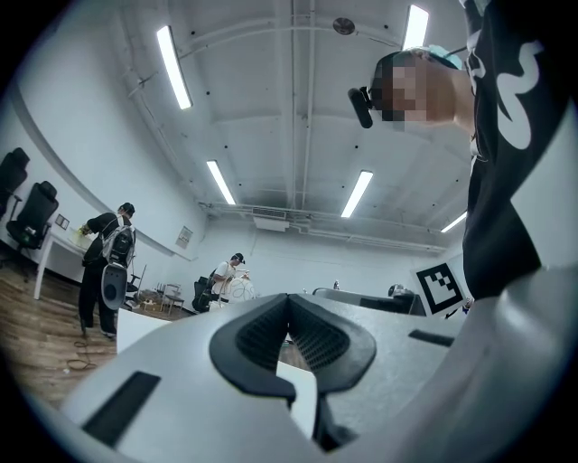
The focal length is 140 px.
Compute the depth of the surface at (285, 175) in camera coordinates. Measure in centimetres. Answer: Somewhere near 277.0 centimetres.
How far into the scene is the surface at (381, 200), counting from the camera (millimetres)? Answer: The surface at (381, 200) sits about 3149 millimetres away.
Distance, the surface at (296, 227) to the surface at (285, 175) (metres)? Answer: Approximately 1.345 metres.
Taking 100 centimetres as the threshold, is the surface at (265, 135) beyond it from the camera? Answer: yes
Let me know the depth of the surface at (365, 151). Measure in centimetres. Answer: 218.5 centimetres, roughly.
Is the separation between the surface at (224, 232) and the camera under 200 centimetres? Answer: no
